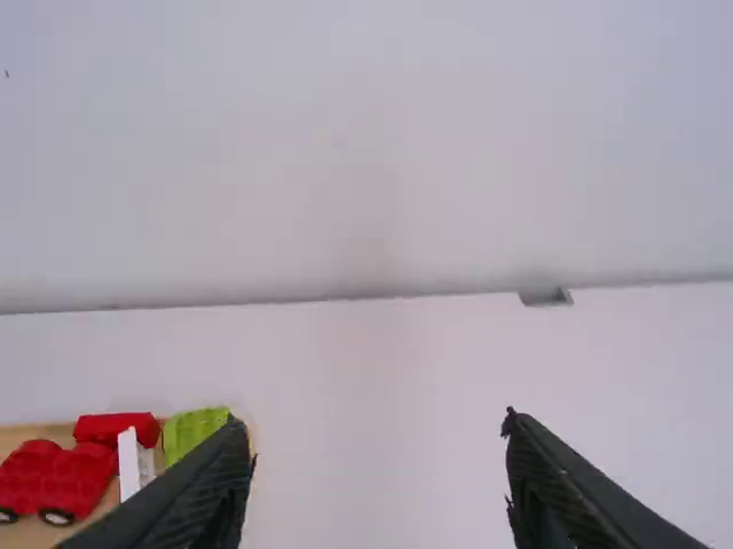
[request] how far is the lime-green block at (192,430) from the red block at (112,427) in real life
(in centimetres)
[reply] 7.1 cm
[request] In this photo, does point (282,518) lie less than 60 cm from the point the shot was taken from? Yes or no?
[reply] Yes
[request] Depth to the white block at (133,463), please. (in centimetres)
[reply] 36.0 cm
